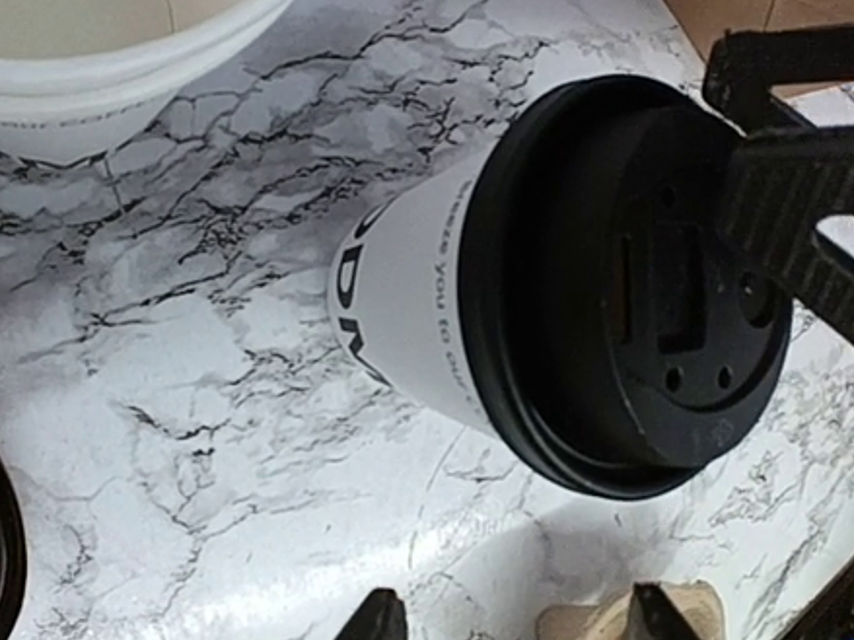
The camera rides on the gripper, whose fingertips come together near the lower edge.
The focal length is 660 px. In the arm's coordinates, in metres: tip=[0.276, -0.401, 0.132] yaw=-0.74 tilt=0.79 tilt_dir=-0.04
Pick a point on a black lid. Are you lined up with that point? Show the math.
Black lid: at (625, 343)
Going straight down, the gripper lands at: (275, 463)
Offset right in the picture ≈ 0.024 m
Offset up in the picture ≈ 0.042 m
Picture right, in the arm's axes = (cos(yaw), sin(yaw)) = (cos(-0.74), sin(-0.74)) = (0.738, -0.674)
Picture up, in the arm's axes = (-sin(yaw), cos(yaw)) = (0.674, 0.738)
Move = offset right × picture right + offset up × picture up = 0.024 × (0.738, -0.674) + 0.042 × (0.674, 0.738) = (0.046, 0.015) m
New position = tip + move = (0.276, -0.401) + (0.046, 0.015) = (0.322, -0.386) m
Distance to move = √(0.046² + 0.015²) = 0.048 m
Lined up (within 0.02 m)? 0.048 ≥ 0.02, so no
